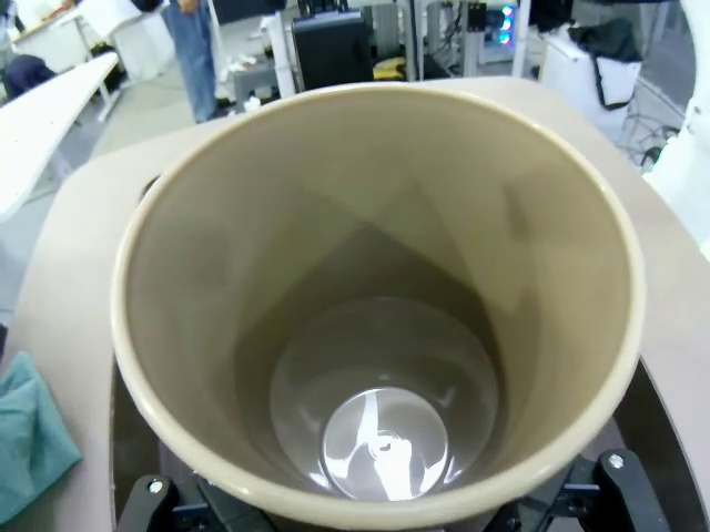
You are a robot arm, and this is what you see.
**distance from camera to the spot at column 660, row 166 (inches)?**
17.2

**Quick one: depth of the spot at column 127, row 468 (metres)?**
0.164

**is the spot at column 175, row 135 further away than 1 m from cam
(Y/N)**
N

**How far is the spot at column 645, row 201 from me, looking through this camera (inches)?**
11.4

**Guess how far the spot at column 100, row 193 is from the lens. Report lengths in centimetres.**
34.9

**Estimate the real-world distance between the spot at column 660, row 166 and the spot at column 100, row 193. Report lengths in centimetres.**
69.8

